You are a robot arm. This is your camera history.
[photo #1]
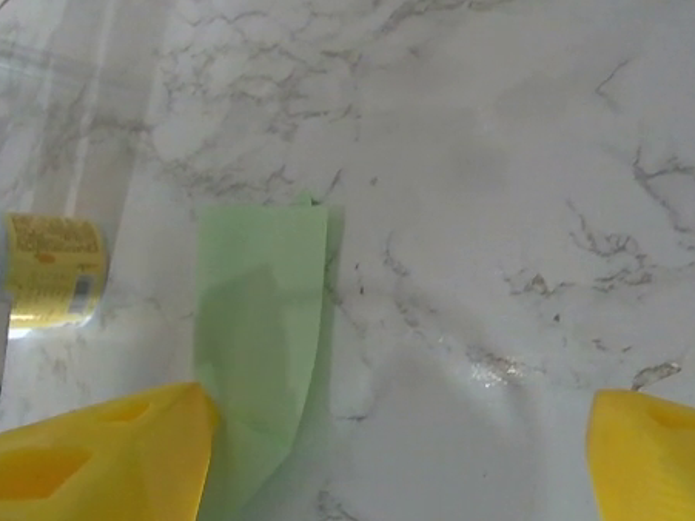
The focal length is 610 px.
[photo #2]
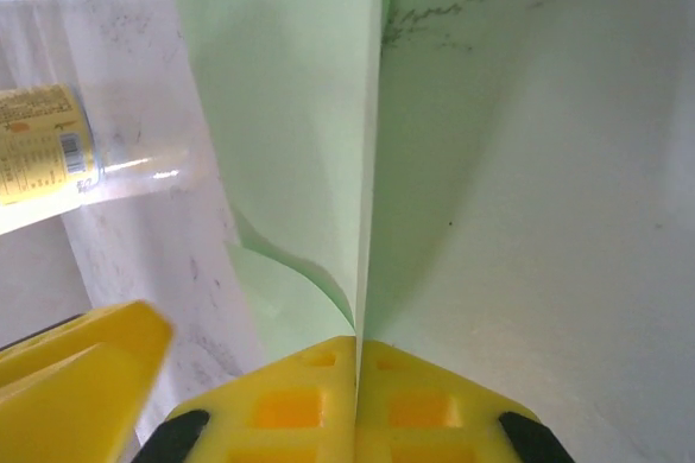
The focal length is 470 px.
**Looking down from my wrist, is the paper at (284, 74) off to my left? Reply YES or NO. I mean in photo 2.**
YES

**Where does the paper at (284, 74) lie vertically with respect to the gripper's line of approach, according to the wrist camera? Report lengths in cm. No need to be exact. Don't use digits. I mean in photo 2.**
up by five centimetres

